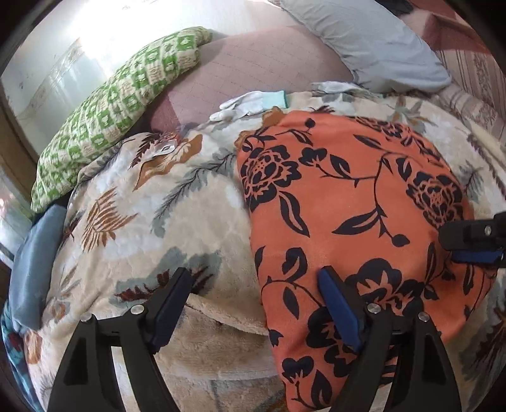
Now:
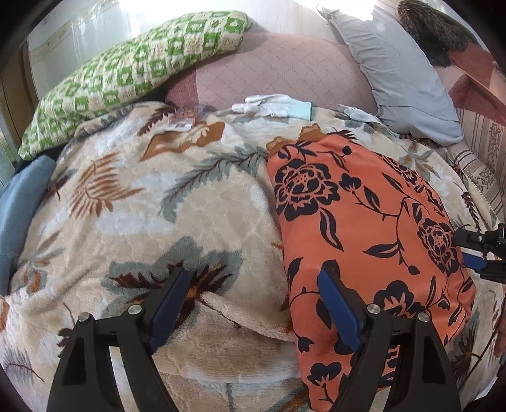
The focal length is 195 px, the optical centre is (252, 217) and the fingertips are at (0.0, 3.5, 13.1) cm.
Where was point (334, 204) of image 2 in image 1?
[294, 184]
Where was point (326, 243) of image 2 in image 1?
[289, 229]
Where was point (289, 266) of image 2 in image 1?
[254, 256]
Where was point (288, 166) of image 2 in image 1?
[249, 158]
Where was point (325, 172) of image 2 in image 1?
[283, 153]
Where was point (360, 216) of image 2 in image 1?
[327, 189]
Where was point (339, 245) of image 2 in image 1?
[302, 227]
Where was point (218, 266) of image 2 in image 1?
[199, 268]
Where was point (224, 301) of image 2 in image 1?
[202, 300]
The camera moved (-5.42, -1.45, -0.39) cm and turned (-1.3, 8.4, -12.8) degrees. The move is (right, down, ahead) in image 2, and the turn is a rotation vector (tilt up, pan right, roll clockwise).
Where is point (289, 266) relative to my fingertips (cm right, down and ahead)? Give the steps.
Match in image 1: (254, 256)
Lens distortion: small
Corrected for the turn = (254, 256) rotated by (1.3, -8.4, 12.8) degrees = (217, 248)
Parallax in x = 217 − 289 = -72 px
Pixels from centre = 217 − 252 = -35 px
Depth = (focal length × move right − pixels from centre × move ahead) ÷ parallax = (195 × (-5.42) − (-35) × (-0.39)) ÷ (-72) = (-1056.9 − 13.65) ÷ (-72) = -1070.55 ÷ (-72) = 14.9 cm
Right of the camera = (x − centre x) × depth ÷ focal length = (289 − 252) × 14.9 ÷ 195 = 2.8 cm
Down from the camera = (y − centre y) × depth ÷ focal length = (266 − 217) × 14.9 ÷ 195 = 3.7 cm
Offset = (right, down, depth) − fingertips = (2.8, 3.7, 14.9) − (0.0, 3.5, 13.1) = (2.8, 0.2, 1.8) cm
If I closed now, would that point be between the fingertips? no
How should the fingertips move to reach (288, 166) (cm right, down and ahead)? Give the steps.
Match in image 1: (249, 158)
Lens distortion: small
Corrected for the turn = (249, 158) rotated by (1.3, -8.4, 12.8) degrees = (234, 150)
Parallax in x = 234 − 288 = -54 px
Pixels from centre = 234 − 252 = -18 px
Depth = (focal length × move right − pixels from centre × move ahead) ÷ parallax = (195 × (-5.42) − (-18) × (-0.39)) ÷ (-54) = (-1056.9 − 7.02) ÷ (-54) = -1063.92 ÷ (-54) = 19.7 cm
Right of the camera ≈ 3.9 cm
Down from the camera ≈ -5.4 cm
Offset = (right, down, depth) − fingertips = (3.9, -5.4, 19.7) − (0.0, 3.5, 13.1) = (3.9, -8.9, 6.6) cm
If I closed now, would that point be between the fingertips? no
